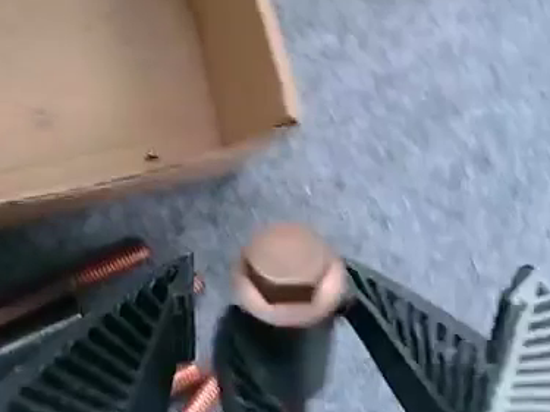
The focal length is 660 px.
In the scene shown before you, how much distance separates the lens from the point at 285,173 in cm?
25.7

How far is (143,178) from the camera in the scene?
197mm

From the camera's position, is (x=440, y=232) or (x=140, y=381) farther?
(x=440, y=232)

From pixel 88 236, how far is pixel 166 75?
0.227ft

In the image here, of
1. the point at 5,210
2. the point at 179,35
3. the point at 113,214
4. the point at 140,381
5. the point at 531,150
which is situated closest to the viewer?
the point at 140,381

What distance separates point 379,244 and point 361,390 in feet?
0.18

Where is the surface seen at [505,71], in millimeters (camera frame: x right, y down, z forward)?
(100, -59, 295)

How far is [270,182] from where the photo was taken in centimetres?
25.5

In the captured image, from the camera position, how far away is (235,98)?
0.787 feet

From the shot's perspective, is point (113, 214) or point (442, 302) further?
point (442, 302)

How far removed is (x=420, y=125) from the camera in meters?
0.28

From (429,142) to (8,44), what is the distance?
6.70 inches

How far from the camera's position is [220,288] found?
0.24m

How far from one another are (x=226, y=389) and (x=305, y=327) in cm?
2.0

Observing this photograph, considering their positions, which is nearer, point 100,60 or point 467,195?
point 100,60

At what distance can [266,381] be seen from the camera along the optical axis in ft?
0.44

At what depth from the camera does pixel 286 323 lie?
0.413 feet

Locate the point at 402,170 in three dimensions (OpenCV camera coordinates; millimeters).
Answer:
(52, -14, 273)

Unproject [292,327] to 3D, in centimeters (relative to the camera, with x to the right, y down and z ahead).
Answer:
(0.3, 2.3, 12.7)

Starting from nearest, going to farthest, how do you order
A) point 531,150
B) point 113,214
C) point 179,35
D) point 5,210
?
point 5,210 → point 113,214 → point 179,35 → point 531,150

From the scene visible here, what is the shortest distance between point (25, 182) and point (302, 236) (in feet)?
0.46

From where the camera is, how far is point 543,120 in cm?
29.8

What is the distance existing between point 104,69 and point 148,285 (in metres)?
0.15
